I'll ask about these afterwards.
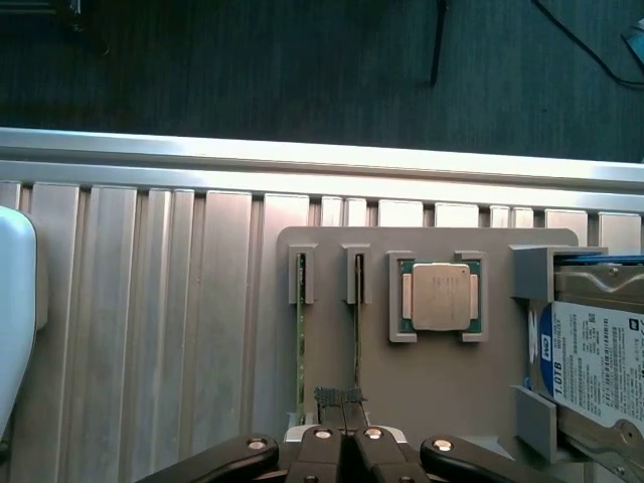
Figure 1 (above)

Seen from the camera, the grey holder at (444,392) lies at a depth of 10.4 inches.
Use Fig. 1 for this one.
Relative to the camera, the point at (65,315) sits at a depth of 10.5 inches.
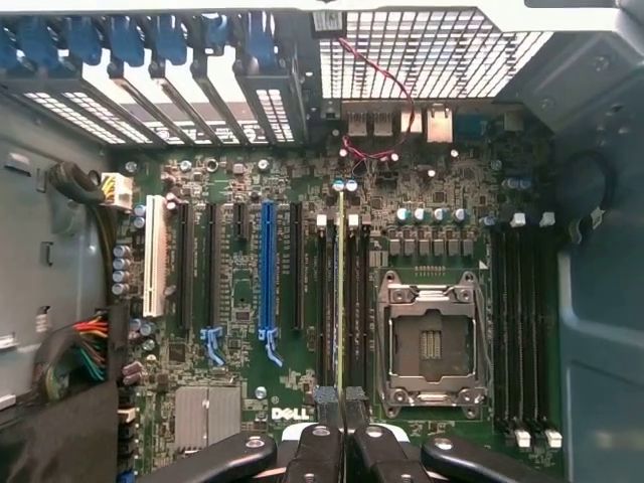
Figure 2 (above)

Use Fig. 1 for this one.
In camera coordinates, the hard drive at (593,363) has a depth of 8.0 inches.
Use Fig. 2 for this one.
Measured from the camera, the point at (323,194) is 11.4 inches away.
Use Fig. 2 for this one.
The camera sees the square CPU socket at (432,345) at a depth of 11.0 inches.
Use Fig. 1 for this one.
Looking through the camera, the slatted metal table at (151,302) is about 10.7 inches away.
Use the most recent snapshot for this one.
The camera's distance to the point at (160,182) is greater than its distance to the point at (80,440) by 2.8 inches.
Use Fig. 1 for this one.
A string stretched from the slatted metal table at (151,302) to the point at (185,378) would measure 2.3 inches.
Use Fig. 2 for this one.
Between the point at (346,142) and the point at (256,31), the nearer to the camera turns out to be the point at (256,31).
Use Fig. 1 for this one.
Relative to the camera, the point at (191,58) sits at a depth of 44.9 inches.
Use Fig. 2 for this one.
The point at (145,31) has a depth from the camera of 6.9 inches.
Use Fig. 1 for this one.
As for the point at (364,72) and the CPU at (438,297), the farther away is the point at (364,72).
